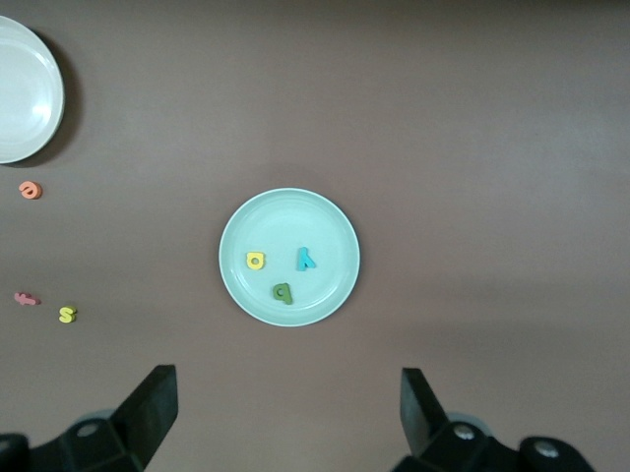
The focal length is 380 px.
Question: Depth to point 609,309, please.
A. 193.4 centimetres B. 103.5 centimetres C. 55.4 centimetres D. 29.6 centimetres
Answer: C

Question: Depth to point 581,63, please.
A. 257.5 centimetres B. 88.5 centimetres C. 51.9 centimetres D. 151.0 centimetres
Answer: C

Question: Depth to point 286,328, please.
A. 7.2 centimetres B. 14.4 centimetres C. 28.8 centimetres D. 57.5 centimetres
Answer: D

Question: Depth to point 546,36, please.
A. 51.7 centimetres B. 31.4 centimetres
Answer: A

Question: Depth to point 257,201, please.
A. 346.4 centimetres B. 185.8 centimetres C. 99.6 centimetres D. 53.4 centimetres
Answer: D

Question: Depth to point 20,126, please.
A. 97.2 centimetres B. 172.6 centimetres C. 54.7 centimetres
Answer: C

